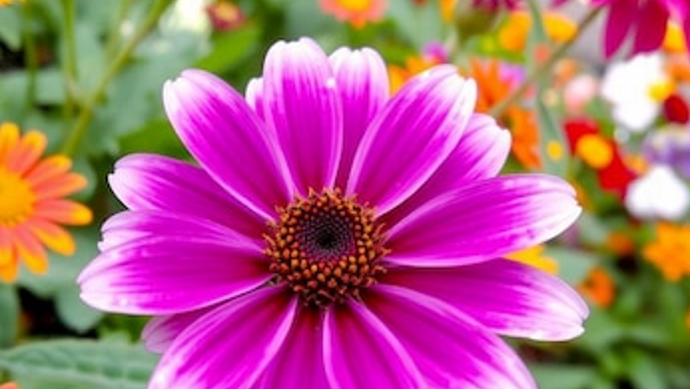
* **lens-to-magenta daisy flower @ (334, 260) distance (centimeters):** 23
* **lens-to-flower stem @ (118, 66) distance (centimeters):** 36
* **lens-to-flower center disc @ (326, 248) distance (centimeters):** 23
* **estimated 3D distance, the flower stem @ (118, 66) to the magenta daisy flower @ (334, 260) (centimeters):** 15
